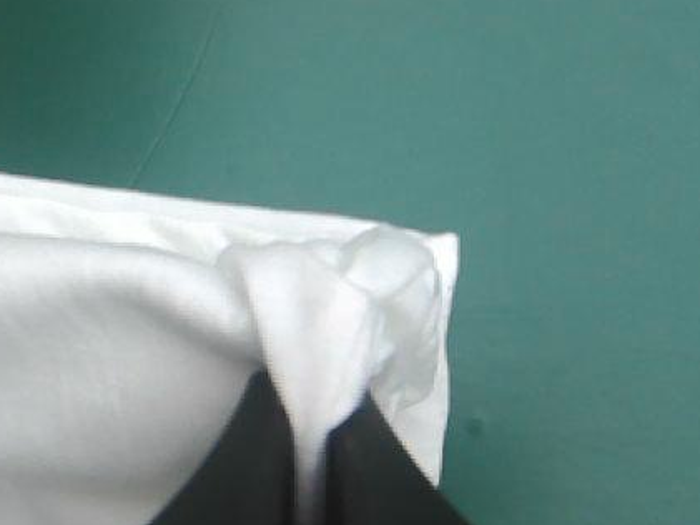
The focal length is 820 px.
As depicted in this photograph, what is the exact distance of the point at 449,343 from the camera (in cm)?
20.3

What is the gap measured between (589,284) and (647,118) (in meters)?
0.045

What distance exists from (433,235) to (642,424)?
2.57 inches

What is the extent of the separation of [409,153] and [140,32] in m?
0.078

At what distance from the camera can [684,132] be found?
21.1cm

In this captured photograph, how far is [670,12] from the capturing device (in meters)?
0.215

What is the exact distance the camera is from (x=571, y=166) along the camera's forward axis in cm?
20.9

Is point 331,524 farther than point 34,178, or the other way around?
point 34,178

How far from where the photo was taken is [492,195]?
20.8 cm

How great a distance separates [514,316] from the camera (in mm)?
204

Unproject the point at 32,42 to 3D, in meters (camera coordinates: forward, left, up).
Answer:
(0.210, 0.084, 0.058)

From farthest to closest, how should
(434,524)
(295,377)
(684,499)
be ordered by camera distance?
(684,499)
(295,377)
(434,524)

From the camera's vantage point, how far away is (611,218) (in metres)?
0.207

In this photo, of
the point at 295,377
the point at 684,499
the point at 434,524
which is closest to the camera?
the point at 434,524

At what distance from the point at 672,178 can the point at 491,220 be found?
0.150 feet

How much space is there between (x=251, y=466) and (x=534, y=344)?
4.90 inches

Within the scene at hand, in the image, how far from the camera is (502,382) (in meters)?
0.202

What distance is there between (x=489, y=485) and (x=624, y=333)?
0.049 metres

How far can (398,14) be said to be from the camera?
0.700ft

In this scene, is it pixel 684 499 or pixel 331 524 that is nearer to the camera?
pixel 331 524

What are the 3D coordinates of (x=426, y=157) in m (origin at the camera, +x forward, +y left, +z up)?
(0.209, -0.019, 0.027)

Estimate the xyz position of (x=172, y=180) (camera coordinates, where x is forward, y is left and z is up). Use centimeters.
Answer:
(20.5, 4.5, 2.1)

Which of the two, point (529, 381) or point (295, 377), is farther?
point (529, 381)
